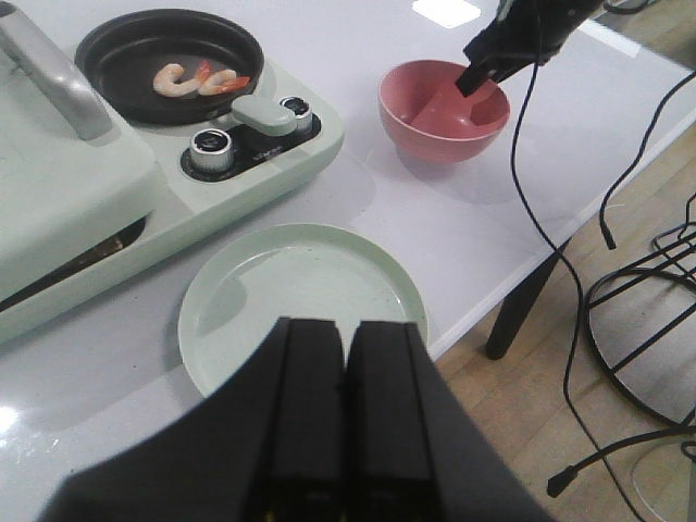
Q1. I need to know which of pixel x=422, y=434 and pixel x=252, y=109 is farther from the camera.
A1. pixel x=252, y=109

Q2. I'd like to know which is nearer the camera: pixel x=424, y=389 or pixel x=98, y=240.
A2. pixel x=424, y=389

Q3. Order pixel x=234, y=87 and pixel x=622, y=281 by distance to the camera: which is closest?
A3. pixel x=234, y=87

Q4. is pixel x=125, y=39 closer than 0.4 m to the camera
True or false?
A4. false

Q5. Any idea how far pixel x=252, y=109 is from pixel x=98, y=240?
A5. 0.157 m

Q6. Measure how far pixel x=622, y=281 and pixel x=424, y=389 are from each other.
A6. 1.619 m

